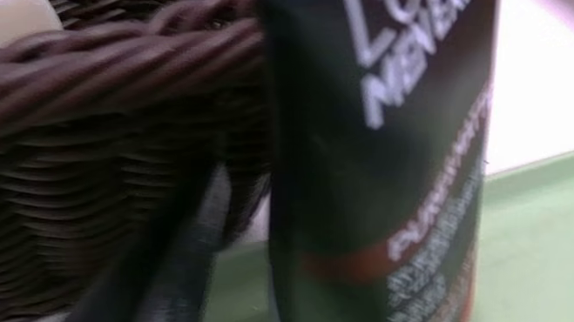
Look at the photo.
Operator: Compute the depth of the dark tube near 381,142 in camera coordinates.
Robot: 2.8 in
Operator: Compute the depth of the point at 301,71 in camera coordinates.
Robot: 2.5 in
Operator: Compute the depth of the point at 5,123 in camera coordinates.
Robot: 3.4 in
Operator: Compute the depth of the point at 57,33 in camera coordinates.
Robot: 3.6 in
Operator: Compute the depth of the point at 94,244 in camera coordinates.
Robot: 5.5 in
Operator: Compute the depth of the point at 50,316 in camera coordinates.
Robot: 6.6 in
